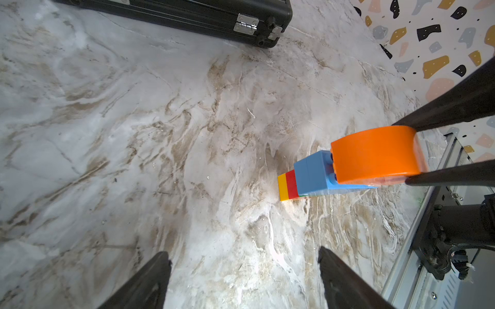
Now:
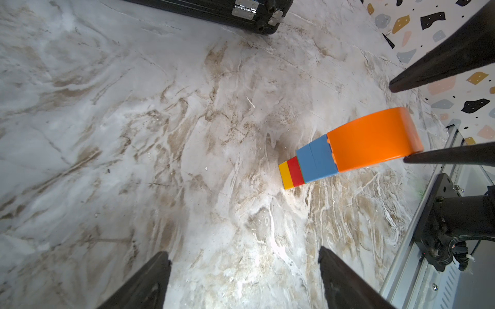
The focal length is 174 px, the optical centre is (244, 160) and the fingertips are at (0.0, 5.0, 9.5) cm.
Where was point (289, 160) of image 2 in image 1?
[287, 172]
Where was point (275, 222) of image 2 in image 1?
[274, 229]
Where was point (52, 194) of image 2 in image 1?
[63, 202]
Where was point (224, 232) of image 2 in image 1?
[224, 240]
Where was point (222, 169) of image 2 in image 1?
[223, 178]
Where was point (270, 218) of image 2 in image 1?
[269, 225]
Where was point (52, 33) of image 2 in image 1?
[66, 50]
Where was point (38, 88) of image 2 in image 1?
[52, 103]
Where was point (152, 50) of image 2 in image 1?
[158, 65]
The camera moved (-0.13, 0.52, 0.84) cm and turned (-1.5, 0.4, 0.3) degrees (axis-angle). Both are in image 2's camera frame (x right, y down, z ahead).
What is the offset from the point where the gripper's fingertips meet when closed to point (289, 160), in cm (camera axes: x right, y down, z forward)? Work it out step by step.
Same point in image 1: (287, 172)
Lens distortion: small
Corrected for the turn = (287, 172) rotated by (1.5, -0.4, -0.3) degrees = (286, 167)
Shift in y = 167 - 160 = 7 px, too small to triangulate
Estimated depth ~ 20.0 cm
Right of the camera = (x - centre x) * depth / focal length = (289 - 244) * 20.0 / 174 = 5.2 cm
Down from the camera = (y - centre y) * depth / focal length = (160 - 160) * 20.0 / 174 = 0.0 cm
From the fingertips = (right, down, depth) - fingertips = (5.2, 0.0, 20.0) - (0.0, 5.0, 9.5) = (5.2, -5.0, 10.5) cm
Would closing now pinch that exact spot? no
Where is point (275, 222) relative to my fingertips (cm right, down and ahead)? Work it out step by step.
Same point in image 1: (274, 229)
Lens distortion: small
Corrected for the turn = (274, 229) rotated by (1.5, -0.4, -0.3) degrees = (273, 224)
Shift in x = 273 - 275 = -2 px, too small to triangulate
Estimated depth ~ 21.1 cm
Right of the camera ~ 3.8 cm
Down from the camera ~ 7.1 cm
From the fingertips = (right, down, depth) - fingertips = (3.8, 7.1, 21.1) - (0.0, 5.0, 9.5) = (3.8, 2.1, 11.6) cm
Would closing now pinch that exact spot? no
